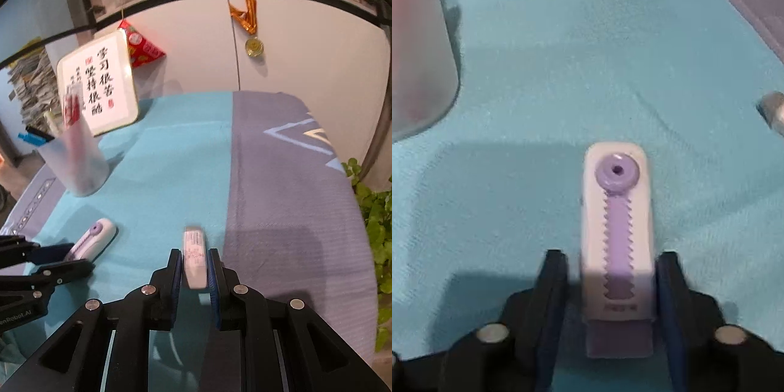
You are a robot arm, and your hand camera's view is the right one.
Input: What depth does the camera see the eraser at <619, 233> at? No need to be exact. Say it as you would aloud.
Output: one hundred eighteen millimetres
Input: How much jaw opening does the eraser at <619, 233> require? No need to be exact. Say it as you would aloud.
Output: twenty-three millimetres
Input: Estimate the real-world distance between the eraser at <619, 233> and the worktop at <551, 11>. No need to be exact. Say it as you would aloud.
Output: one hundred thirty-four millimetres
